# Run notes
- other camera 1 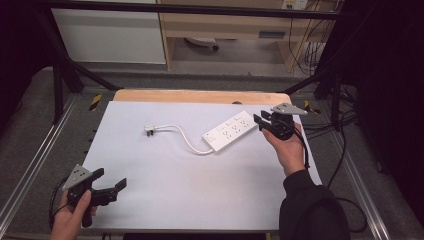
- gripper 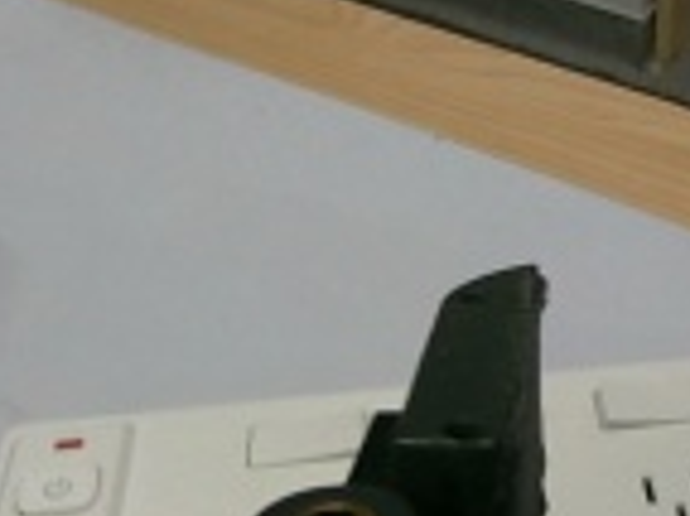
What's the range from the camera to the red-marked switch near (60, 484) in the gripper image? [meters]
The red-marked switch near (60, 484) in the gripper image sits about 0.269 m away.
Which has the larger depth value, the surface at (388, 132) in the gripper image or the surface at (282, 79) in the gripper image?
It would be the surface at (282, 79) in the gripper image.
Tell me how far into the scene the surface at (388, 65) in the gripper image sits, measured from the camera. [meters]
The camera is 0.489 m from the surface at (388, 65) in the gripper image.
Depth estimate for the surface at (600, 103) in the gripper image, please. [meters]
The surface at (600, 103) in the gripper image sits about 0.449 m away.
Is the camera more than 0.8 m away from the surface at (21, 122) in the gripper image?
no
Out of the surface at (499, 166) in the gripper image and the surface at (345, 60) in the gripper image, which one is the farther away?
I think the surface at (345, 60) in the gripper image.
